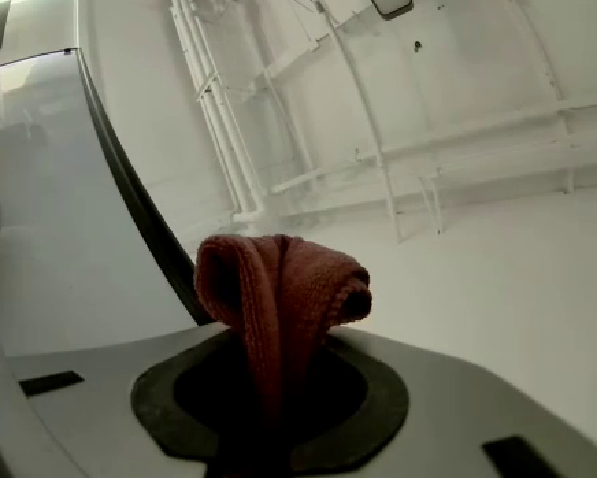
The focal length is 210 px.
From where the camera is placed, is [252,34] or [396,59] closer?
[396,59]

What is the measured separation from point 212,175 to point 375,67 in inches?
72.25

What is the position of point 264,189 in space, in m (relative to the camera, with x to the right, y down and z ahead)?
(-0.332, -0.492, 2.007)

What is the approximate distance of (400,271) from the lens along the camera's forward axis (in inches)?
44.36

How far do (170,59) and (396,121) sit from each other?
7.427 feet

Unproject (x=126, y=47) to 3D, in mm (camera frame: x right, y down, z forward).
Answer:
(-1564, -1769, 1046)

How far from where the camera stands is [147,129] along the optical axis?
1404 mm

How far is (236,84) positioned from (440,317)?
2.667 meters

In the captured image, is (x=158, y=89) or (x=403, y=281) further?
(x=158, y=89)

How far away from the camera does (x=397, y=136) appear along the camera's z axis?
156.5 cm

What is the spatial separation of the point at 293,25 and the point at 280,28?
0.608 ft

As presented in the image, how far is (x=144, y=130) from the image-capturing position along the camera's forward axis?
138.9 cm

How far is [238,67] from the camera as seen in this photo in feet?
6.093

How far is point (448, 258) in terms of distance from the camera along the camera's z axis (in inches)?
41.47

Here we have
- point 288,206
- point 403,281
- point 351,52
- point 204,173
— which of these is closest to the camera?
point 403,281

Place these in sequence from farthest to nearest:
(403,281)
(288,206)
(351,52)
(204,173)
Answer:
(288,206)
(204,173)
(351,52)
(403,281)

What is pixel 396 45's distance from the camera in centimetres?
117.5

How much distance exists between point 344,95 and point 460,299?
5.873ft

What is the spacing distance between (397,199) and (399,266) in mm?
824

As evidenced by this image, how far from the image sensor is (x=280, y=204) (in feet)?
7.980

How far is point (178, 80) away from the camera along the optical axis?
151.1cm

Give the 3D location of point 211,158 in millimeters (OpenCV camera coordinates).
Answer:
(-893, -833, 1919)

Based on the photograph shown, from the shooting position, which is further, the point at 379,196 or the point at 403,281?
the point at 379,196
